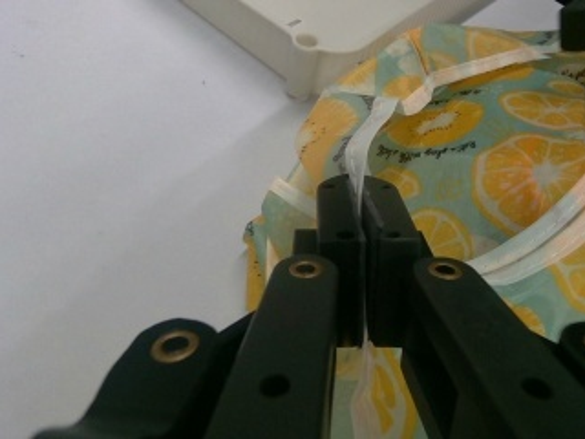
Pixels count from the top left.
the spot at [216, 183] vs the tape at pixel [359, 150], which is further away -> The spot at [216, 183].
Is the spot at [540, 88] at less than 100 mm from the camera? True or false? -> False.
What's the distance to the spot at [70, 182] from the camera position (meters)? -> About 0.200 m.
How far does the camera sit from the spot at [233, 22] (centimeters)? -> About 25.7 cm.
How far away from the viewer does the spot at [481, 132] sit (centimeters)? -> About 16.8 cm.
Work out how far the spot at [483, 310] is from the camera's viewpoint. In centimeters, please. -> About 6.3 cm.
